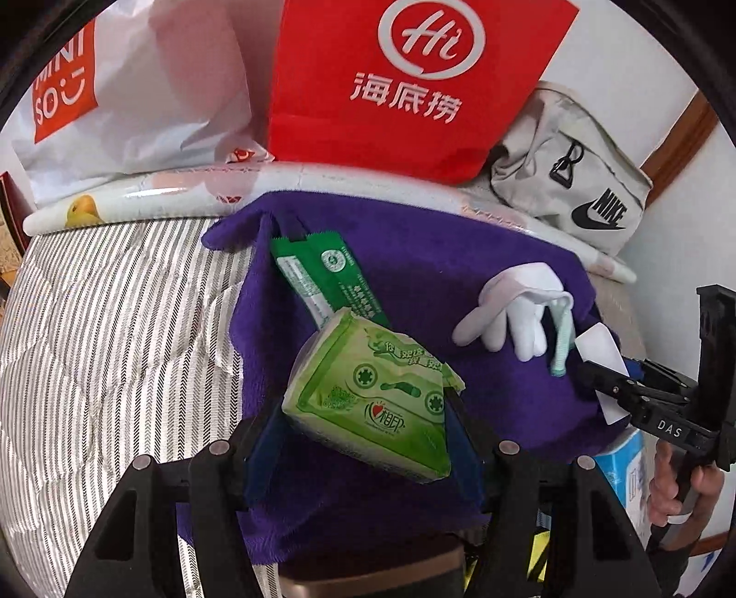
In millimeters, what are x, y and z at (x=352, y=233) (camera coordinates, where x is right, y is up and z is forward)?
(-8, 60, 191)

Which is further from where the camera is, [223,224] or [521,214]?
[521,214]

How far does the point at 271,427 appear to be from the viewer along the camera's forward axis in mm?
86

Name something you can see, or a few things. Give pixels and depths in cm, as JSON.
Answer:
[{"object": "purple towel", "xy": [437, 280], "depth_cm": 21.1}, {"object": "green tissue pack", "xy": [368, 405], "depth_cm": 9.9}]

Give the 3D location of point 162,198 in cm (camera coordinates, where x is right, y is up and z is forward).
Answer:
(-14.6, 8.8, 15.3)

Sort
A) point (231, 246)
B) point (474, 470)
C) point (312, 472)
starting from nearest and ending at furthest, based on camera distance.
point (474, 470) < point (312, 472) < point (231, 246)

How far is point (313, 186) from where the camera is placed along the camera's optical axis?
177 millimetres

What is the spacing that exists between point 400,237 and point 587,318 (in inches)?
8.91

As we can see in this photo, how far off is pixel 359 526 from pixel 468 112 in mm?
314

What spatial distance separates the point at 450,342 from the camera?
19.1 cm

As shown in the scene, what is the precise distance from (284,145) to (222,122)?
0.068 meters

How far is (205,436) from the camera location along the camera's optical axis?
0.131 metres

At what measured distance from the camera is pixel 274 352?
134mm

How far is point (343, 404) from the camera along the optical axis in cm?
9.7

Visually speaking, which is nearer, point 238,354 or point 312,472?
point 312,472

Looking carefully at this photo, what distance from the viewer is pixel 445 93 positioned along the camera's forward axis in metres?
0.176

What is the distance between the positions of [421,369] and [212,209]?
17.5 centimetres

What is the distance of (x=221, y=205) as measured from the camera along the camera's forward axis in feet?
0.556
